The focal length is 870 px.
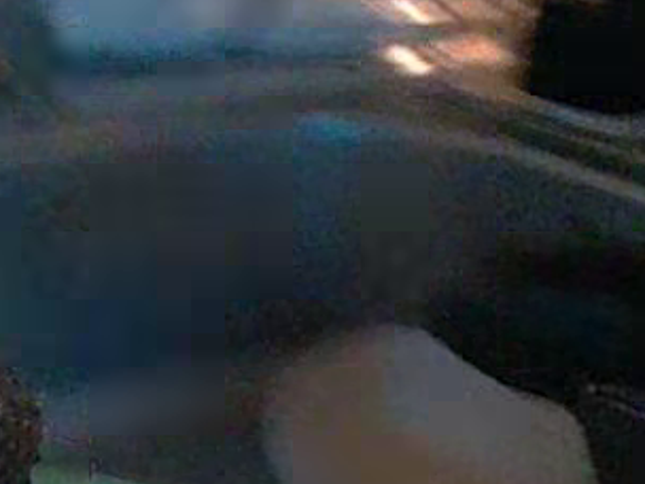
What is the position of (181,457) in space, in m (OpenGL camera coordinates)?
(-0.081, -0.123, -0.477)

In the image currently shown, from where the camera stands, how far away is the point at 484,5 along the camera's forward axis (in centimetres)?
68.3

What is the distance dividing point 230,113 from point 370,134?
8.6 cm

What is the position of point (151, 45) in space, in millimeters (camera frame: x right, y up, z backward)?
(-110, 124, -556)

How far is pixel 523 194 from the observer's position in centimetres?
51.1

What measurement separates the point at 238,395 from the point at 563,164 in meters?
0.23

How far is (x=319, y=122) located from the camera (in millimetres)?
528

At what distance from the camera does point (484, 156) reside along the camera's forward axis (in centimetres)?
52.6

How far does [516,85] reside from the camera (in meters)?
0.60

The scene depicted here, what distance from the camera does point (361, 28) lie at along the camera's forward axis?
654mm

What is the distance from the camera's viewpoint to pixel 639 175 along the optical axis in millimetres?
483

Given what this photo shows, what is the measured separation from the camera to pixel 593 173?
486 millimetres

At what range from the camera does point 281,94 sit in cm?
55.2

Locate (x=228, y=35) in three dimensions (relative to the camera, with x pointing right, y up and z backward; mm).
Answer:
(-65, 137, -587)
